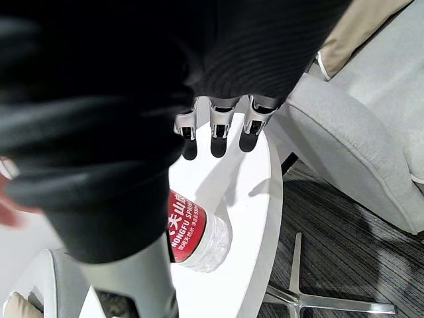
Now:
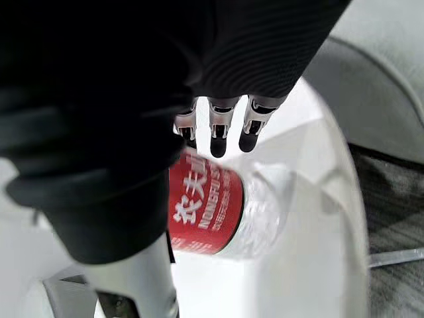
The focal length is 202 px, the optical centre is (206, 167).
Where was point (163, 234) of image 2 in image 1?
on the gripper
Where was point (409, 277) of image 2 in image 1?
out of view
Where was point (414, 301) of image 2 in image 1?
out of view
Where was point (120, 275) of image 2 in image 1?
on the gripper
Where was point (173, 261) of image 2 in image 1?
on the gripper
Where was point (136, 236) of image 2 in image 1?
on the gripper
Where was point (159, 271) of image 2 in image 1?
on the gripper
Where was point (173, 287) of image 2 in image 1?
on the gripper
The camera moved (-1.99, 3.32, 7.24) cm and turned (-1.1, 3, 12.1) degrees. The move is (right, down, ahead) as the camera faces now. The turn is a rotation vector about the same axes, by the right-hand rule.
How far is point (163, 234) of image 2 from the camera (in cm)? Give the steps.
In image 1: it moves with the camera, so can't triangulate
Depth: about 6.8 cm
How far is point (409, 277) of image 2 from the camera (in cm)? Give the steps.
In image 1: out of view, so can't triangulate
Depth: about 42.9 cm
